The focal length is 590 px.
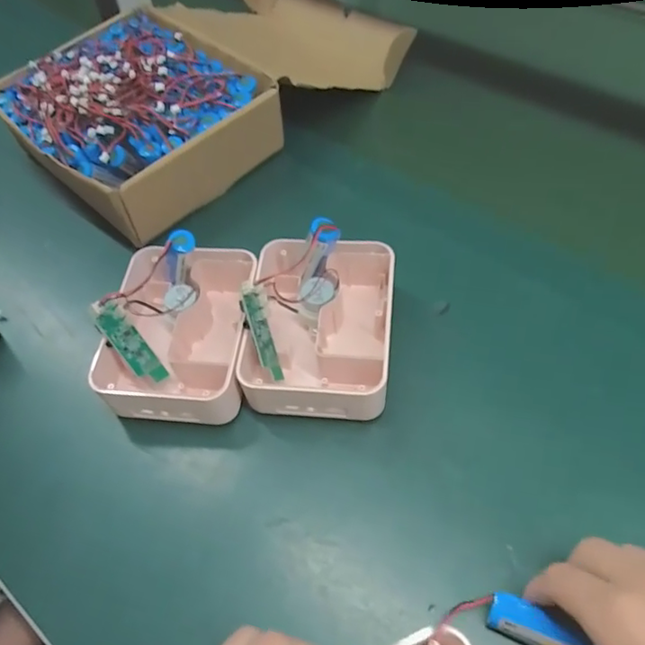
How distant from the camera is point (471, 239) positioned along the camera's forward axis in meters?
0.532

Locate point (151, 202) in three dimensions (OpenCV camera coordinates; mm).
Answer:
(-139, -97, 480)

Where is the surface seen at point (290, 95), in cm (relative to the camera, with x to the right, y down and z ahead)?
(-3.3, -22.6, 59.9)

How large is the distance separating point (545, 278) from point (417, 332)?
116 mm

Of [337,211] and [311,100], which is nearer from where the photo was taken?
[337,211]

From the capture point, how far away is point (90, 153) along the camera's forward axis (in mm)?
489

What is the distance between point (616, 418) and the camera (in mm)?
471

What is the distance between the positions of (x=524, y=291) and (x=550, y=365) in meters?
0.067

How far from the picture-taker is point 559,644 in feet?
0.990

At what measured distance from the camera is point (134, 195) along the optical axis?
0.461 meters

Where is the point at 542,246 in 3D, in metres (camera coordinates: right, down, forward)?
(0.188, -0.064, 0.516)

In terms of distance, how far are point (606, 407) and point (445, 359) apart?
132 millimetres

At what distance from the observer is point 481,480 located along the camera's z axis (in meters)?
0.497

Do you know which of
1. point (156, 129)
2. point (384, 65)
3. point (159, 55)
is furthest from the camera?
point (384, 65)

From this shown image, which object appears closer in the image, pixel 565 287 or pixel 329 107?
pixel 565 287

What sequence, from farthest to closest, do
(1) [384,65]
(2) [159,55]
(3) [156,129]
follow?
(1) [384,65], (2) [159,55], (3) [156,129]

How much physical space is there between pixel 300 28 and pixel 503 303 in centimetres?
37.7

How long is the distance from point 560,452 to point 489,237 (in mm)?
192

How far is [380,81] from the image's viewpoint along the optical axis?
0.616 meters

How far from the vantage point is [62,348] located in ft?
1.521

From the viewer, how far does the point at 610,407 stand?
47.5cm

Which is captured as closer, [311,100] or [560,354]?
[560,354]

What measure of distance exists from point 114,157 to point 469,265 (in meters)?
0.315
